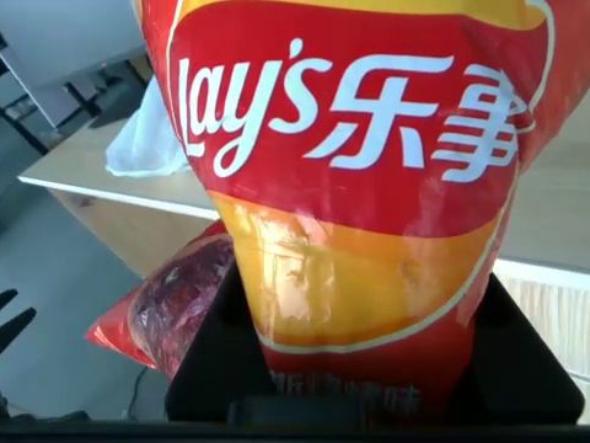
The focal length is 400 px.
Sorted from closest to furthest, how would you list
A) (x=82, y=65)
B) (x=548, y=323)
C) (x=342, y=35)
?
(x=342, y=35) → (x=548, y=323) → (x=82, y=65)

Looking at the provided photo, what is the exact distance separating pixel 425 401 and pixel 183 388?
0.138ft

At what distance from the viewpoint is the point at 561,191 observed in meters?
0.306

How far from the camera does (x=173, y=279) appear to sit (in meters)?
0.120

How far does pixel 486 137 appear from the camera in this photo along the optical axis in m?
0.059

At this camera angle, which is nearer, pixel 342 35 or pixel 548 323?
pixel 342 35

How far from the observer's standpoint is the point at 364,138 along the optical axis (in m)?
0.060

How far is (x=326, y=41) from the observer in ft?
0.193

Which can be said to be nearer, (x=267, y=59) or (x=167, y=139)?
(x=267, y=59)

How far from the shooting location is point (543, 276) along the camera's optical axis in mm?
274

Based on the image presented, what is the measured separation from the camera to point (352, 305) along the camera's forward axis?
0.064 metres

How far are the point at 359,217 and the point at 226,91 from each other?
29 millimetres

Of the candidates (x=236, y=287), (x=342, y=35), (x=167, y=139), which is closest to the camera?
(x=342, y=35)

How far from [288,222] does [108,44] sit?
1157mm

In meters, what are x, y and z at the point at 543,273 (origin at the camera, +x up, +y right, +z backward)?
(-0.037, 0.175, -0.273)

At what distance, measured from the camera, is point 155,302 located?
0.389 ft

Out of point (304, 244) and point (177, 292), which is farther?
point (177, 292)

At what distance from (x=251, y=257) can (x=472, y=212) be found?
3.6 cm

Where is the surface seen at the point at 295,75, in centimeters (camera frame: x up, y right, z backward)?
(2.2, 0.0, -6.0)

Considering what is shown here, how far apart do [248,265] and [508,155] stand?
0.045 metres

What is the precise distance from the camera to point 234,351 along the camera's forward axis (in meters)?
0.077

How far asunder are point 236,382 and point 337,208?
0.036 m

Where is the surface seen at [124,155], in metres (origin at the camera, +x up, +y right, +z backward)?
(0.098, -0.252, -0.622)
